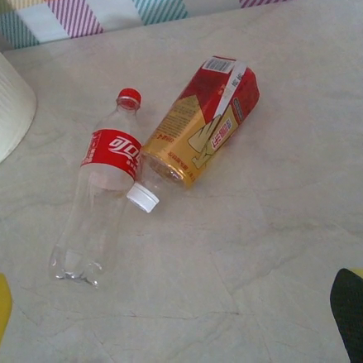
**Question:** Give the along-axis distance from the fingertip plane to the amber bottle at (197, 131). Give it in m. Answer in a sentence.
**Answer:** The axial distance from the jaws to the amber bottle at (197, 131) is 0.232m.

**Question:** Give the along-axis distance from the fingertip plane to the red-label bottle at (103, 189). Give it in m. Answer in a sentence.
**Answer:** The axial distance from the jaws to the red-label bottle at (103, 189) is 0.224m.

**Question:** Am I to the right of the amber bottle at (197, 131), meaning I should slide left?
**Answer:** no

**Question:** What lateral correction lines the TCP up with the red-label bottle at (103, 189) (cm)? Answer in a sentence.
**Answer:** The off-center distance of the red-label bottle at (103, 189) from the gripper centerline is 6.7cm to the left.

